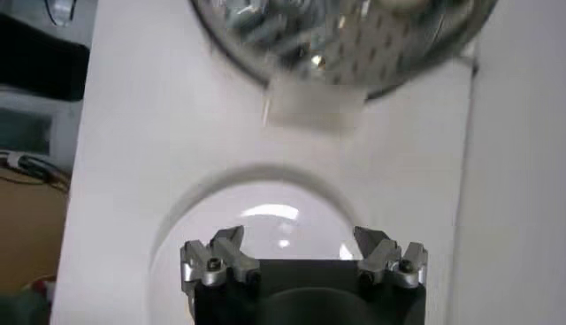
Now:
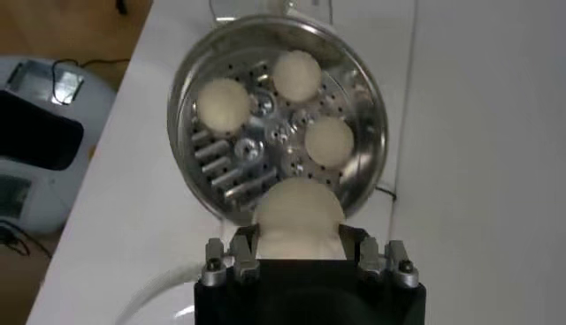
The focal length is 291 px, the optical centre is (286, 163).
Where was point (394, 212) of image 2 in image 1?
[475, 90]
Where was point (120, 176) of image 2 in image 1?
[129, 70]
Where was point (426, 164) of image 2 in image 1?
[531, 10]
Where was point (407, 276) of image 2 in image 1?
on the gripper
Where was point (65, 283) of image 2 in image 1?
[93, 198]
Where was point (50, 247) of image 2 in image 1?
hidden
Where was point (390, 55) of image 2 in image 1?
out of view
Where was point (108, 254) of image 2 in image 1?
[133, 164]
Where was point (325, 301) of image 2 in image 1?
on the gripper
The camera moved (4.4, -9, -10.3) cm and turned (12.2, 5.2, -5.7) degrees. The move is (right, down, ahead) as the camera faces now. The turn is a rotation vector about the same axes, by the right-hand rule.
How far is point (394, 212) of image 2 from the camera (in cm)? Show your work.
Match in image 1: (475, 90)
Lens distortion: small
Without the rotation = (475, 90) rotated by (-12.2, -5.2, 5.7) degrees = (439, 172)
Shift in x = 439 − 394 = 45 px
Pixels from centre = 439 − 286 = 153 px
Depth = (focal length × move right − pixels from centre × move ahead) ÷ shift = (291 × 4.4 − 153 × (-10.3)) ÷ 45 = (1280.4 − (-1575.9)) ÷ 45 = 2856.3 ÷ 45 = 63.5 cm
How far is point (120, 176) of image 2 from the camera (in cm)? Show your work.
Match in image 1: (129, 70)
Lens distortion: small
Without the rotation = (129, 70) rotated by (-12.2, -5.2, 5.7) degrees = (109, 116)
Shift in y = 116 − 176 = -60 px
Pixels from centre = 116 − 163 = -47 px
Depth = (focal length × move down − pixels from centre × move ahead) ÷ shift = (291 × (-9) − (-47) × (-10.3)) ÷ (-60) = (-2619 − 484.1) ÷ (-60) = -3103.1 ÷ (-60) = 51.7 cm
